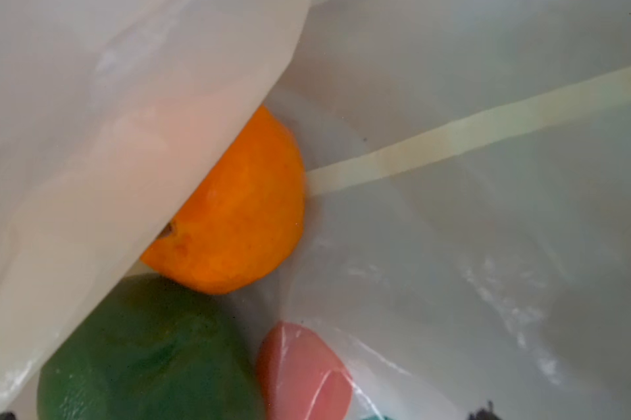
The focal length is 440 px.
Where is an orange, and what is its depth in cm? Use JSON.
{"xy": [233, 204], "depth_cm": 13.0}
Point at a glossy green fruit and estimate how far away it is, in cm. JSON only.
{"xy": [152, 416], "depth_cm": 13.7}
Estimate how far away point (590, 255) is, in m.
0.114
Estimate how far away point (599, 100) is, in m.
0.113
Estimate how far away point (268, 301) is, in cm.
16.0
